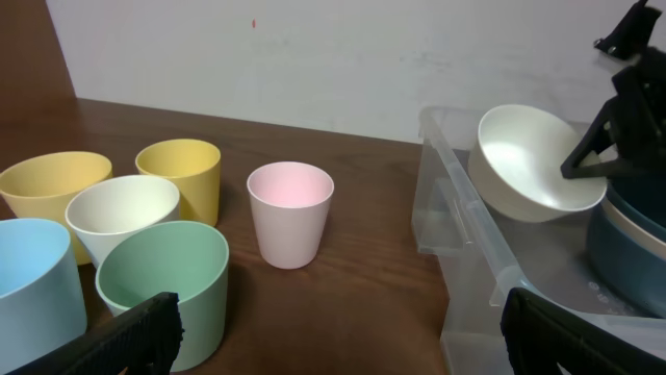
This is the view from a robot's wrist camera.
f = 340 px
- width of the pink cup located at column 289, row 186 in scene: 0.066 meters.
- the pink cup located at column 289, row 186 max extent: 0.101 meters.
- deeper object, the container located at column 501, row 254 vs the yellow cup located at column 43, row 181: The yellow cup.
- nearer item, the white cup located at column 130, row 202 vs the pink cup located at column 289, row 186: The white cup.
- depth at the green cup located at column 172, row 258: 0.254 meters.
